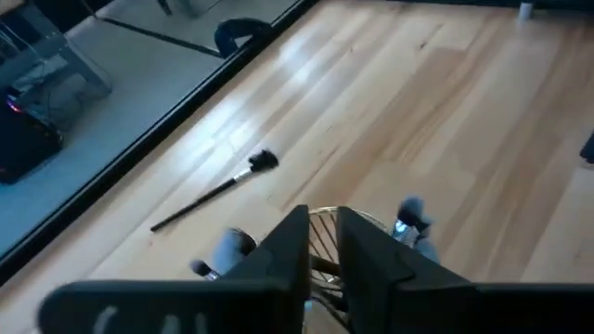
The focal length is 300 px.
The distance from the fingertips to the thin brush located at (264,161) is 0.211 m.
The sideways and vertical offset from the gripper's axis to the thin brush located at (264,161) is 0.047 m left and 0.044 m down.
